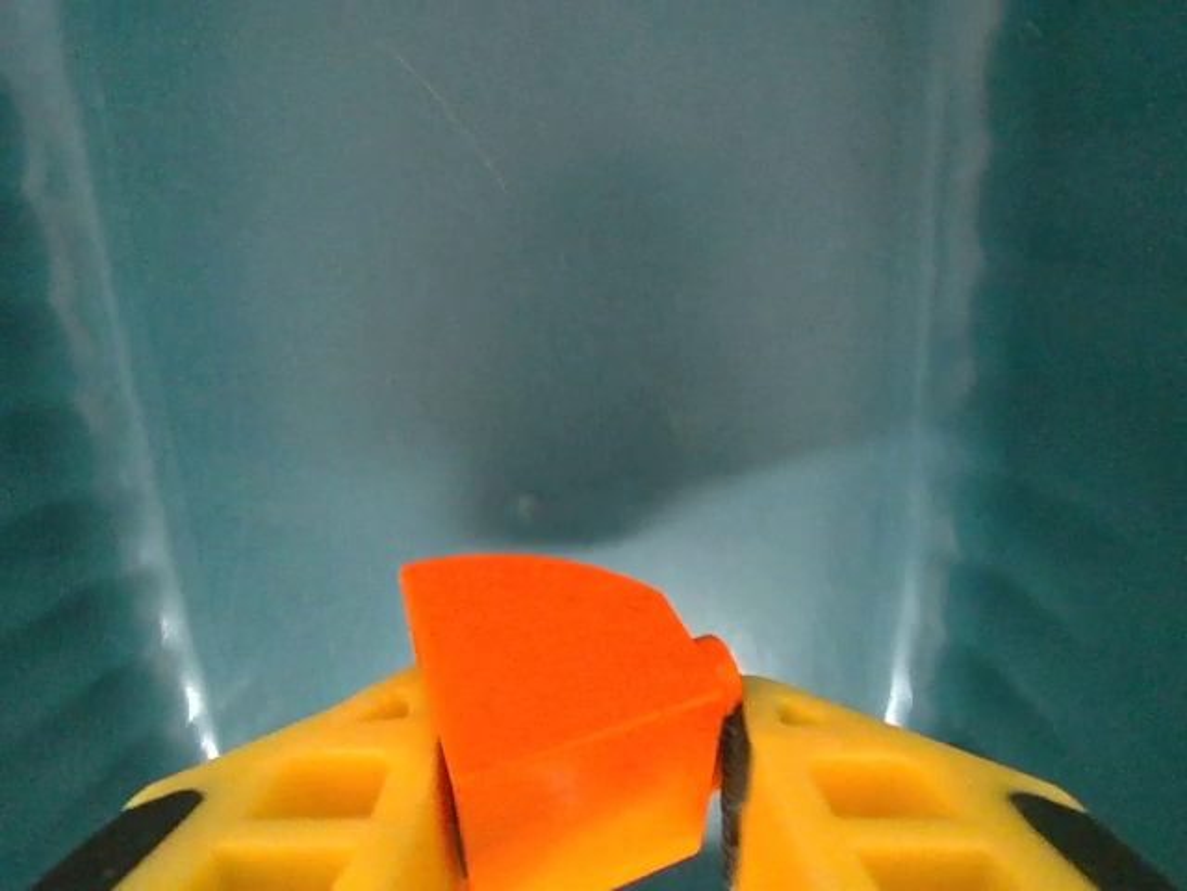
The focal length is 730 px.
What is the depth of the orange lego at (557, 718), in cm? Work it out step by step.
True size ≈ 3.2 cm
Endpoints: (437, 736), (740, 692)
Apparent size = √((740 - 437)² + (736 - 692)²) = 306 px
Distance = focal length · true size / apparent size = 730 · 3.2 / 306 = 7.6 cm
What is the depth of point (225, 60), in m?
0.101
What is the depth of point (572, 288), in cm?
11.0
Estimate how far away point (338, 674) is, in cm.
13.0
